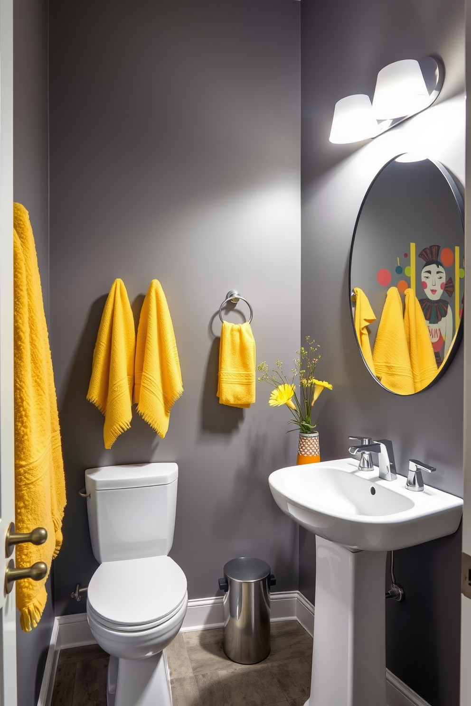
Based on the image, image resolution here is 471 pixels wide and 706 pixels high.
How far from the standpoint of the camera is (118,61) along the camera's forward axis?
207 cm

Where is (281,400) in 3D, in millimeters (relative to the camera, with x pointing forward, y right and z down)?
(1991, 194, 200)

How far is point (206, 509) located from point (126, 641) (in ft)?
2.51

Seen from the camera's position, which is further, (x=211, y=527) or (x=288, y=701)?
(x=211, y=527)

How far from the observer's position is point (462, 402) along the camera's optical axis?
4.47 feet

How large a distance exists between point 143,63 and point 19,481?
1.94 metres

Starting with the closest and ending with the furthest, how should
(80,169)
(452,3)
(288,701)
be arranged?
(452,3) → (288,701) → (80,169)

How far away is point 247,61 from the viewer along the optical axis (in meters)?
2.21

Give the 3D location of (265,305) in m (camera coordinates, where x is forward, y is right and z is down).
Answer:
(2.25, 0.14, -0.23)

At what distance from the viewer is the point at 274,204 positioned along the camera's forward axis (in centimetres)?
226

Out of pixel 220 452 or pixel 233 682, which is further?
pixel 220 452

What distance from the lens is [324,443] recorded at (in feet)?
6.93

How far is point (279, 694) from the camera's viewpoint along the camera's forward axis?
5.77ft

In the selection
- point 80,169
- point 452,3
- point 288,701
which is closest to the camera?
point 452,3

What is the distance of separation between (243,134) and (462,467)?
1.72m

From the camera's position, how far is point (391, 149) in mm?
1665

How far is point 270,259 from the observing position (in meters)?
2.26

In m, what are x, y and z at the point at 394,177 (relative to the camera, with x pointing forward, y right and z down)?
(1.63, 0.55, -0.61)

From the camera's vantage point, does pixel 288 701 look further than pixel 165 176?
No

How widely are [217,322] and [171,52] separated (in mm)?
1235

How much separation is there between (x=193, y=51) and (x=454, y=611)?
7.92 ft

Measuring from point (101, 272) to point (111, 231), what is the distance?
0.19 m

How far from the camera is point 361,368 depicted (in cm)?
184
